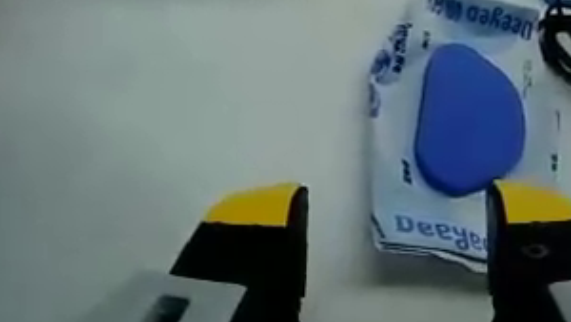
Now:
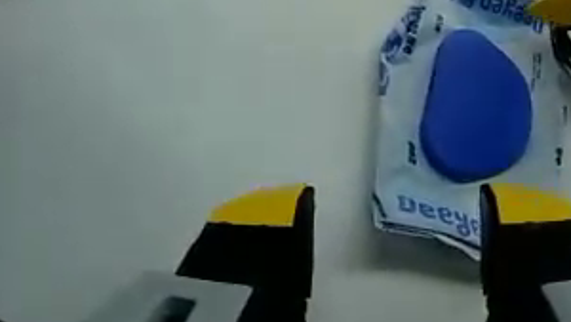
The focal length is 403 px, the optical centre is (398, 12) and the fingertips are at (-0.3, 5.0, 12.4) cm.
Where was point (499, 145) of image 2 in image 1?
[493, 157]
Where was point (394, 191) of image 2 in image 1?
[392, 211]
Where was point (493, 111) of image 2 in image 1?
[485, 123]
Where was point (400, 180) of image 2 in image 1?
[397, 199]
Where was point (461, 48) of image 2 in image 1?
[450, 63]
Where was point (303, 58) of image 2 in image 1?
[293, 85]
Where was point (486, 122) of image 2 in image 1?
[478, 135]
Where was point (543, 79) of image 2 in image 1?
[534, 86]
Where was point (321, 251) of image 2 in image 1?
[322, 274]
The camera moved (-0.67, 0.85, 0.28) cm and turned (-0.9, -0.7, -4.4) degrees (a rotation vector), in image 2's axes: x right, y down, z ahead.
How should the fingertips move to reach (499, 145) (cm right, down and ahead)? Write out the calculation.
Match in image 1: (493, 157)
Lens distortion: too large to triangulate
Depth ~ 22.6 cm
Right of the camera ~ 6.0 cm
Down from the camera ~ 7.9 cm
Offset = (right, down, depth) - fingertips = (6.0, 7.9, 22.6) - (-0.3, 5.0, 12.4) = (6.3, 2.9, 10.2) cm
Is that point where the fingertips would close? no
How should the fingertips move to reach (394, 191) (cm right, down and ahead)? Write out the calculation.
Match in image 1: (392, 211)
Lens distortion: too large to triangulate
Depth ~ 17.9 cm
Right of the camera ~ -0.2 cm
Down from the camera ~ 8.5 cm
Offset = (right, down, depth) - fingertips = (-0.2, 8.5, 17.9) - (-0.3, 5.0, 12.4) = (0.1, 3.5, 5.5) cm
Is that point where the fingertips would close? no
